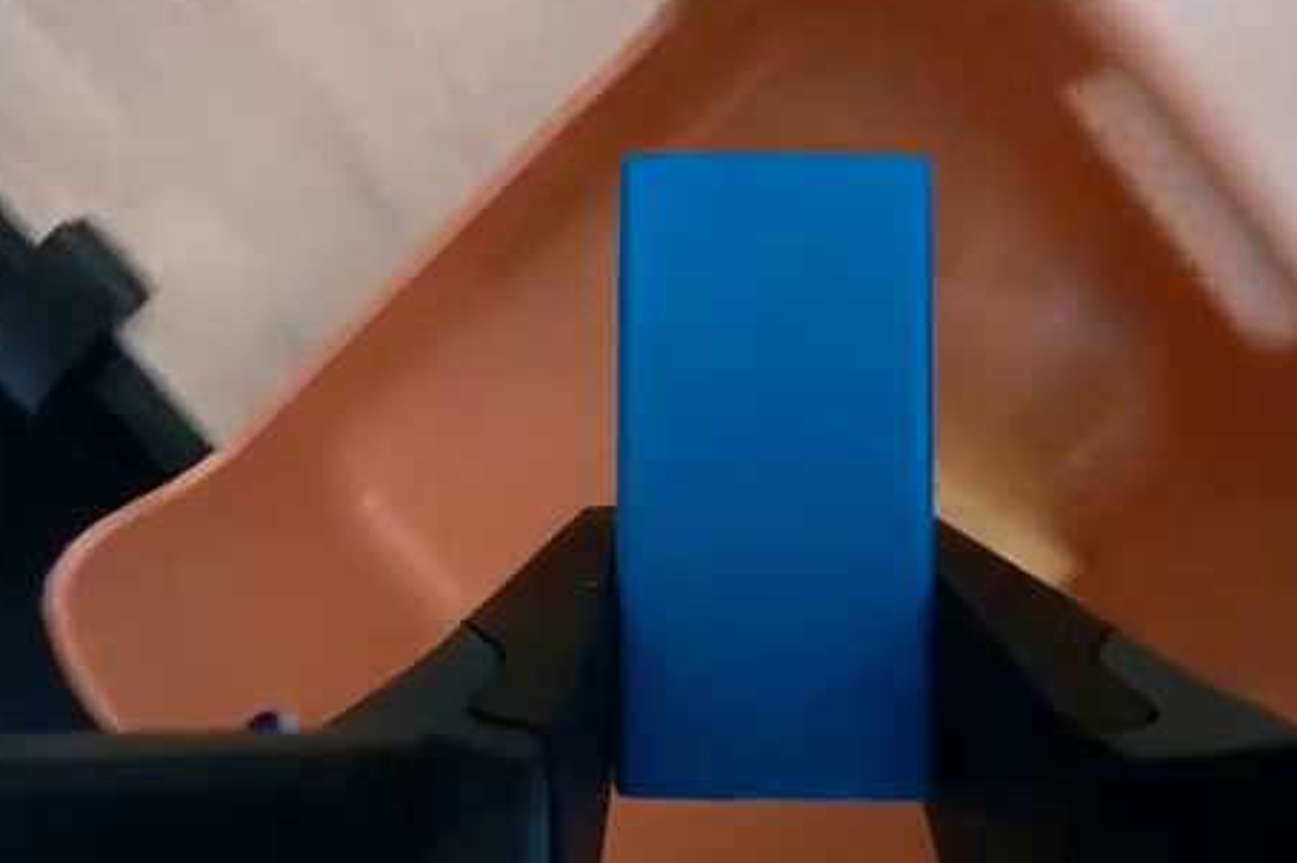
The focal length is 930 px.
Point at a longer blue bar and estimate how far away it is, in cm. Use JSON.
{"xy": [775, 241], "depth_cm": 8.6}
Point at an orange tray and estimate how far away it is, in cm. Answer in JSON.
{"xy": [1184, 447], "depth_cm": 19.0}
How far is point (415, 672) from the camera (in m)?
0.068
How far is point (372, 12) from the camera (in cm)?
19.9
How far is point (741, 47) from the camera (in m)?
0.181
